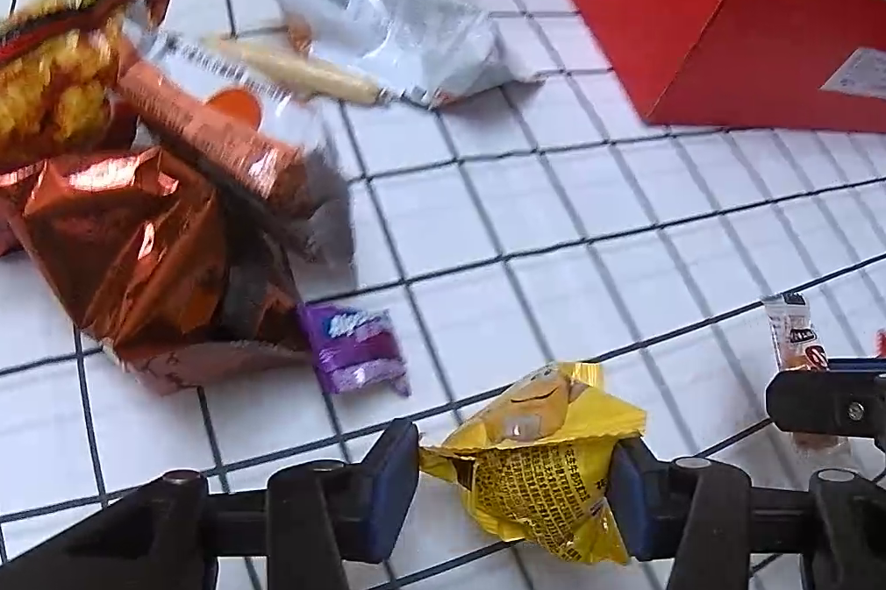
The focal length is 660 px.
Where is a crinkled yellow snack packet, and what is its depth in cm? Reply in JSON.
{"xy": [527, 461], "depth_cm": 14.2}
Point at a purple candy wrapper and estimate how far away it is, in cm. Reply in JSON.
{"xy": [352, 343], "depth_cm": 18.8}
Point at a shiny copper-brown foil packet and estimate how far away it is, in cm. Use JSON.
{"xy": [132, 240], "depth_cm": 15.5}
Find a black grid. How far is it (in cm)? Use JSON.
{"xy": [601, 236], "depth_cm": 26.7}
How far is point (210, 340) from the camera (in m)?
0.151
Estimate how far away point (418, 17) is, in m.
0.268
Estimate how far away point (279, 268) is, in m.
0.178
